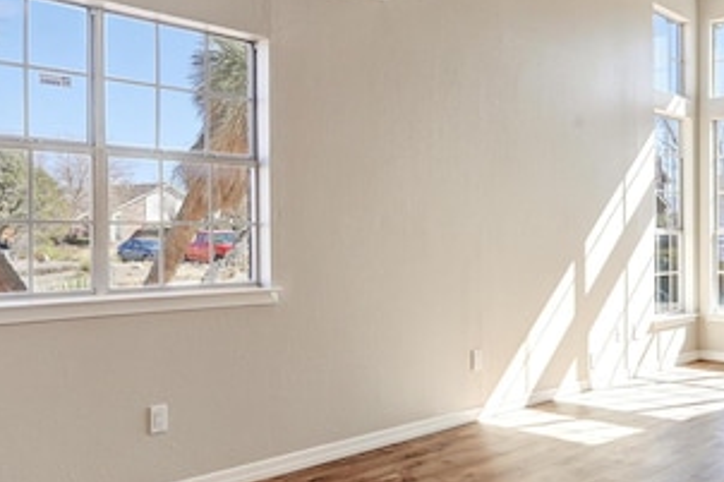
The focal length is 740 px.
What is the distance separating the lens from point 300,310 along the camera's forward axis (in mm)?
4040

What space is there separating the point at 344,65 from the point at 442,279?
1.46 meters

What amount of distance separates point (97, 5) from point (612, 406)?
4.05m

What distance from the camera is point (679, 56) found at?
695 centimetres

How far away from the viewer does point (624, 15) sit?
6103mm

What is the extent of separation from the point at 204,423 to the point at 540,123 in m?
3.20

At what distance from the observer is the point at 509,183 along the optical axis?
16.9 feet

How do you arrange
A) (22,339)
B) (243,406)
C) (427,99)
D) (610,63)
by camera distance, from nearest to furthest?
(22,339)
(243,406)
(427,99)
(610,63)

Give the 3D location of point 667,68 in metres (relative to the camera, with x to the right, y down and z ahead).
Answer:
(2.97, -1.68, 6.80)

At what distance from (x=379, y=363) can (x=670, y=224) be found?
3819 mm

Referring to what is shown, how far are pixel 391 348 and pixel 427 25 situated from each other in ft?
6.64

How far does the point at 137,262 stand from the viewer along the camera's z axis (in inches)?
143

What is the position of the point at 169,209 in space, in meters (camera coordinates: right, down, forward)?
(-0.89, -0.15, 3.72)

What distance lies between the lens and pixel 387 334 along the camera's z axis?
444 cm

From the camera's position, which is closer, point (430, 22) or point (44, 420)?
point (44, 420)

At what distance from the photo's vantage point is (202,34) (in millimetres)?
3818

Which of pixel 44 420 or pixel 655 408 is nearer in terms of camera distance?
pixel 44 420

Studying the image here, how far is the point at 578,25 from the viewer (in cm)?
569

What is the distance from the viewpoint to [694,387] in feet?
18.6

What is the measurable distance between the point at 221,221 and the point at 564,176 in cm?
284

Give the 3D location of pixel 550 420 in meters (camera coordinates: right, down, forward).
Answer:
(1.28, 1.21, 4.82)

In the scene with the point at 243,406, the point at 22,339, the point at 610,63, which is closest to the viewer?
the point at 22,339

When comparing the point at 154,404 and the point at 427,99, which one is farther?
the point at 427,99
